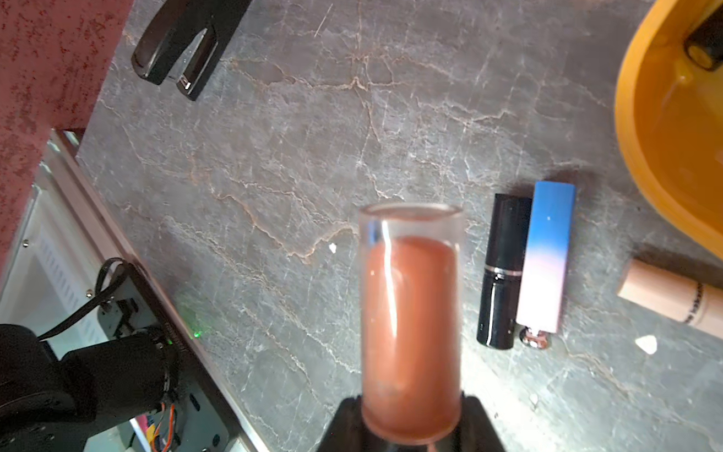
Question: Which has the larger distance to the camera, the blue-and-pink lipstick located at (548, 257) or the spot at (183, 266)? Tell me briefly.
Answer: Farther: the spot at (183, 266)

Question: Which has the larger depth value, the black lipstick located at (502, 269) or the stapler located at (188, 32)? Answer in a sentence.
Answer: The more distant is the stapler.

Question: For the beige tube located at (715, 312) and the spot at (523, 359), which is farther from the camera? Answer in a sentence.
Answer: The spot at (523, 359) is deeper.

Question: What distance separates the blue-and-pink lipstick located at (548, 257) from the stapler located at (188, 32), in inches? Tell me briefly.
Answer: Roughly 12 inches in a straight line.

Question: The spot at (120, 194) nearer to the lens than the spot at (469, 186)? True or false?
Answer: False

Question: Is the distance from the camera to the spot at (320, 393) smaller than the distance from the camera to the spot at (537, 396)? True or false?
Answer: False

